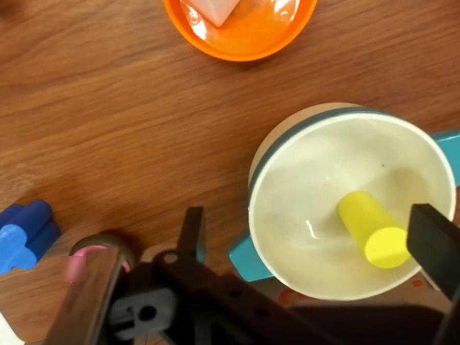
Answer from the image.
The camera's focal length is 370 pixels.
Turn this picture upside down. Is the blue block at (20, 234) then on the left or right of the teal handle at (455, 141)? right
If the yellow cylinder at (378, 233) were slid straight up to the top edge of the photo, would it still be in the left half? no
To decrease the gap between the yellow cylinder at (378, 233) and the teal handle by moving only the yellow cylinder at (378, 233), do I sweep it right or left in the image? right
